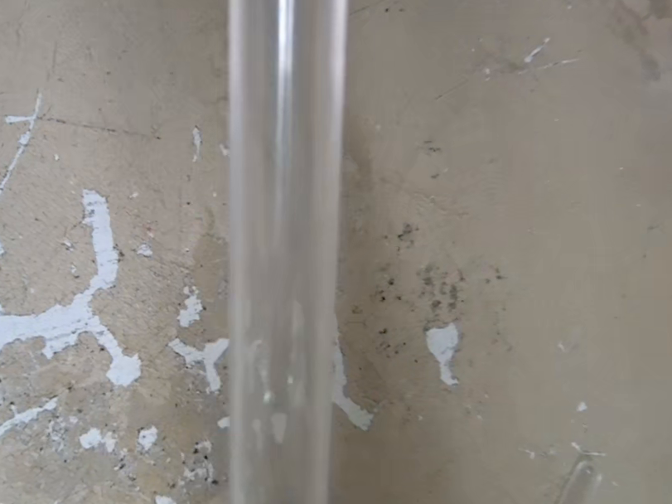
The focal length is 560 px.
Q: Give me the depth of point (524, 196). In cm, please. Tell me briefly.
A: Close to 33.5 centimeters.
Q: What's the camera-distance offset of point (611, 13) beyond point (334, 462)? In cm, please. Tell me briefly.
A: Approximately 14.1 centimeters.
Q: which is deeper point (460, 123) or point (221, 428)
Tell me briefly.
A: My answer is point (460, 123).
Q: What's the range from the camera to point (570, 419)? In cm, please. Tell me briefly.
A: 33.9 centimeters or so.
Q: For this image, determine the depth of point (122, 213). In cm, please. Tell me briefly.
A: It's roughly 21.4 centimeters from the lens.
